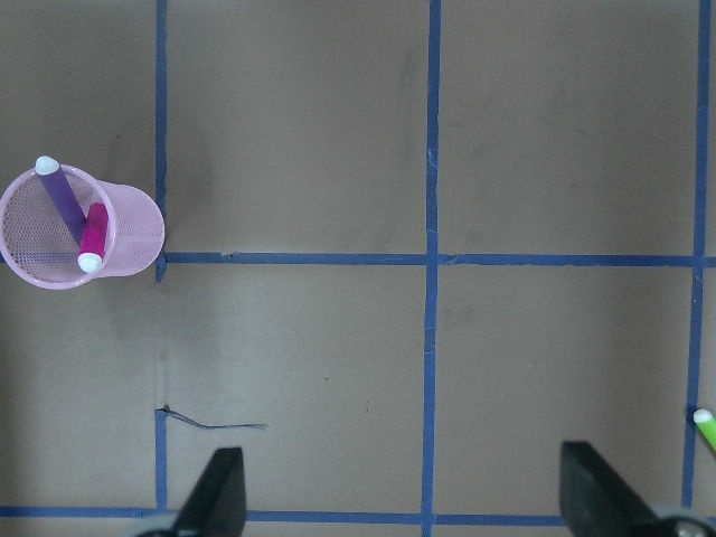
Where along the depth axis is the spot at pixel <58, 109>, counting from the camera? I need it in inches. 18.5 inches
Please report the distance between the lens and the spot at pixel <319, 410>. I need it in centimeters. 47.9 centimeters
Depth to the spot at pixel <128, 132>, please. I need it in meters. 0.470 meters
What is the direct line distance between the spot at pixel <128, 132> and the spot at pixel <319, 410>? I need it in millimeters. 306 millimeters
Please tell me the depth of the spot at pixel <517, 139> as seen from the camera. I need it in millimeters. 464 millimeters
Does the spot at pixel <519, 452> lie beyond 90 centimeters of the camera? no
